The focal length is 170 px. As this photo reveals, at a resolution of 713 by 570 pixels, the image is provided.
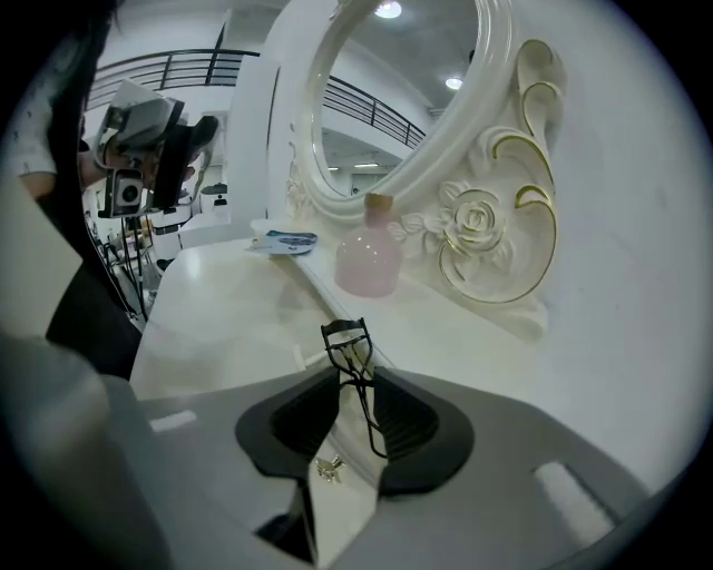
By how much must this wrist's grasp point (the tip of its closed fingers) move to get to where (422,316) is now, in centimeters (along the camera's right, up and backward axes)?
(7.4, 2.0, -5.8)

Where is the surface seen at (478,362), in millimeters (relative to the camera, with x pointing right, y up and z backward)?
(107, -69, -121)

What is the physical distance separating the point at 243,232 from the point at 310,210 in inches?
35.24

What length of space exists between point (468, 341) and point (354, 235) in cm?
16.0

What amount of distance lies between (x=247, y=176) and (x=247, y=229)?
0.352 m

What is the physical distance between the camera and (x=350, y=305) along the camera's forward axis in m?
0.166

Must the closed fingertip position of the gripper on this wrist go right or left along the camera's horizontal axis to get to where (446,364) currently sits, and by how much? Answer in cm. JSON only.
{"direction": "right", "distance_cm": 7.7}

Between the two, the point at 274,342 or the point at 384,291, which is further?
the point at 274,342

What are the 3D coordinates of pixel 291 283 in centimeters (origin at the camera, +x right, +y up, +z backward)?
(-14.4, 0.2, -35.5)

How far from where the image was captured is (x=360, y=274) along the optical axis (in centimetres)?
17.7

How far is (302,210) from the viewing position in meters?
0.443

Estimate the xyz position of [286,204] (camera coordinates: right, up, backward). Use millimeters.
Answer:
(-233, 266, -506)

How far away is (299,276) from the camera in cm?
37.9

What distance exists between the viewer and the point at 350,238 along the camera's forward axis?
0.182 m

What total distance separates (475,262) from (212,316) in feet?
1.279

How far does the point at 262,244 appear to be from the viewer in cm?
28.4

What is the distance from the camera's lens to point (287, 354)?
206mm

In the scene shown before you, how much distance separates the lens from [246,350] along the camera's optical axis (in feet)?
0.648

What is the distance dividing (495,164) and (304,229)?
0.403 meters

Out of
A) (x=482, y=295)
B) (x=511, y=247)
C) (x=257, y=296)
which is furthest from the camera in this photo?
(x=257, y=296)

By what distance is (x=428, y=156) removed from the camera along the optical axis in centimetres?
16.0

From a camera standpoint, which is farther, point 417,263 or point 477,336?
point 417,263

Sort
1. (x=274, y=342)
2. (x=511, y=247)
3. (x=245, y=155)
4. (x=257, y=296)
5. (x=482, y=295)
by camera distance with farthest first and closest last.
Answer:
1. (x=245, y=155)
2. (x=257, y=296)
3. (x=274, y=342)
4. (x=482, y=295)
5. (x=511, y=247)

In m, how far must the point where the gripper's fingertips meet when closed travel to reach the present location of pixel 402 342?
0.052

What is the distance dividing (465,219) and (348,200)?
0.650 ft

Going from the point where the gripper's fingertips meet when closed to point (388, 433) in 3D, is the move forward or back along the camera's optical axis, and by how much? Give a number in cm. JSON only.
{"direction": "back", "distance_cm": 2.8}
